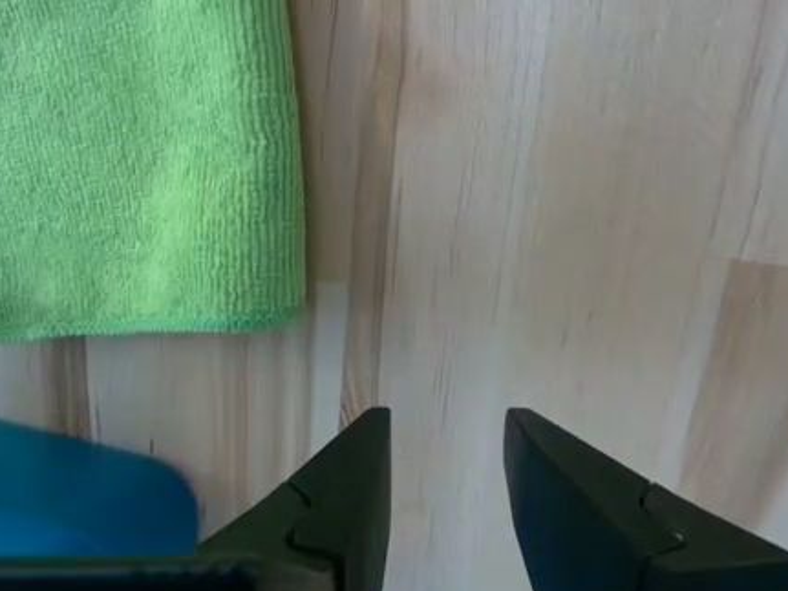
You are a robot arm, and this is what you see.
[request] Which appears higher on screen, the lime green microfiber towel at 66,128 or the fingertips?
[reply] the lime green microfiber towel at 66,128
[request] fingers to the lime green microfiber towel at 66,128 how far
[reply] roughly 5.8 inches
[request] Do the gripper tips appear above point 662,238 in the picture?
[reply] no
